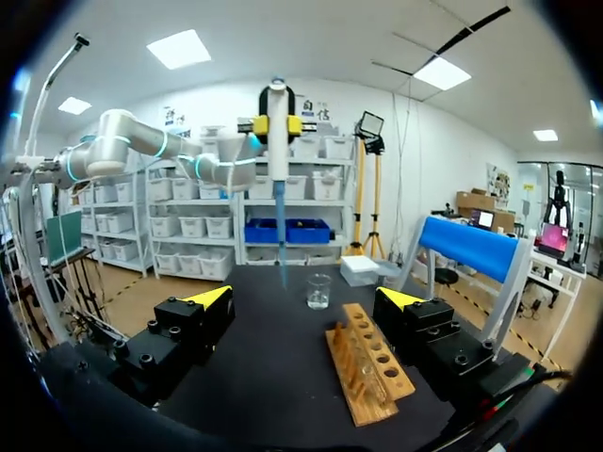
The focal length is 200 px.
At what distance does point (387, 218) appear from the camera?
2.578 metres

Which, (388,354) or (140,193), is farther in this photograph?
(140,193)

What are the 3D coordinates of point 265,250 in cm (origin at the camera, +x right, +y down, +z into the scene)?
(-46.9, 33.9, 227.0)

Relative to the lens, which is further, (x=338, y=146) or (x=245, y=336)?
(x=338, y=146)

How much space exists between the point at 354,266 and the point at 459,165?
3.388 m

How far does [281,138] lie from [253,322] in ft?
1.370

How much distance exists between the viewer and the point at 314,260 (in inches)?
88.05

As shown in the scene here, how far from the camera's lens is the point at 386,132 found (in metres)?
2.415

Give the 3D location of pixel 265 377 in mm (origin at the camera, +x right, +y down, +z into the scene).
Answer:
(-72, 278, 267)

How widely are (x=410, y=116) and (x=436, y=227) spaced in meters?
2.907

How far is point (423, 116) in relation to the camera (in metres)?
2.433

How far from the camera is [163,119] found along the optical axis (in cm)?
207.9

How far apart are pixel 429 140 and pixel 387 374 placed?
328.1 centimetres

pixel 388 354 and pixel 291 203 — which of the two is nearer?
pixel 388 354

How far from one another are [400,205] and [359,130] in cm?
139.8

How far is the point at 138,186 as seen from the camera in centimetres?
184.9

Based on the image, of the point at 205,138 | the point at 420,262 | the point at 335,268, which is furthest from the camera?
the point at 420,262

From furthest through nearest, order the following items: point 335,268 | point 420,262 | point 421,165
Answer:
point 421,165, point 420,262, point 335,268

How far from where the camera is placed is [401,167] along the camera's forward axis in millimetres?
2514

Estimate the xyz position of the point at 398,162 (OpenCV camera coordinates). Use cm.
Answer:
(129.0, -81.5, 248.2)

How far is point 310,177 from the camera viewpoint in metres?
2.246

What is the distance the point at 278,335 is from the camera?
391 millimetres

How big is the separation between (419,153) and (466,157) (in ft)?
4.103
